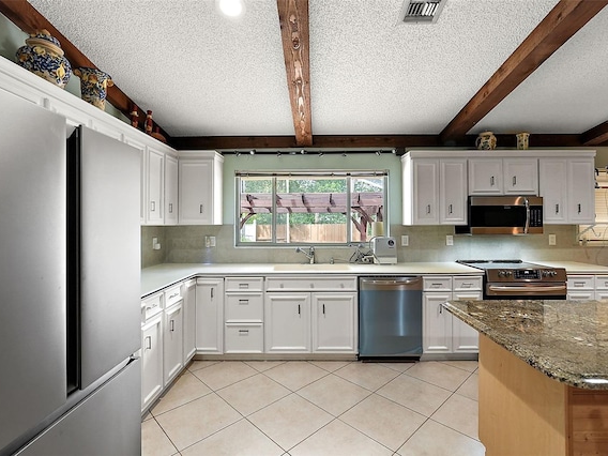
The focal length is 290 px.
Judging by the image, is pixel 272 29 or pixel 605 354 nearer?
pixel 605 354

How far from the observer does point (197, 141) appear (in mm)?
3535

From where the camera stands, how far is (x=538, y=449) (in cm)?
101

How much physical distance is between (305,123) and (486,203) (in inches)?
84.6

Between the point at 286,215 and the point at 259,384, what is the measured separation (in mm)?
1921

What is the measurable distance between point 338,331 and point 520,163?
2.72 meters

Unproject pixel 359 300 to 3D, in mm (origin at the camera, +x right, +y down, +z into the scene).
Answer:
(552, 719, 2857)

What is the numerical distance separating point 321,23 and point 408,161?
78.2 inches

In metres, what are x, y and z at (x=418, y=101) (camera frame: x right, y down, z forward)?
(1.05, -1.16, 2.62)

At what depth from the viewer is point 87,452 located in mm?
1067

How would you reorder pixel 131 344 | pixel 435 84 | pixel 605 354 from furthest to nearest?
pixel 435 84, pixel 131 344, pixel 605 354

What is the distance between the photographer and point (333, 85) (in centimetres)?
233

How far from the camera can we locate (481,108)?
2466mm

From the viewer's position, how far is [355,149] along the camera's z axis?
11.6ft

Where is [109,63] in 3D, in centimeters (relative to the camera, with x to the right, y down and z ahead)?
(-138, -117, 208)

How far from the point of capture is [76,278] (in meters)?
1.04

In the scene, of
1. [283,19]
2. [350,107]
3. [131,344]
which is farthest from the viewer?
[350,107]

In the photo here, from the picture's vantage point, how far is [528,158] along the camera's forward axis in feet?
10.3

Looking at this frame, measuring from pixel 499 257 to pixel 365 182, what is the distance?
1.85 meters

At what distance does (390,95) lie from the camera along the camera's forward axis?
8.23 ft

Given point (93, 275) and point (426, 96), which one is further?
point (426, 96)

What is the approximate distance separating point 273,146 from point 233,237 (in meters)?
1.21
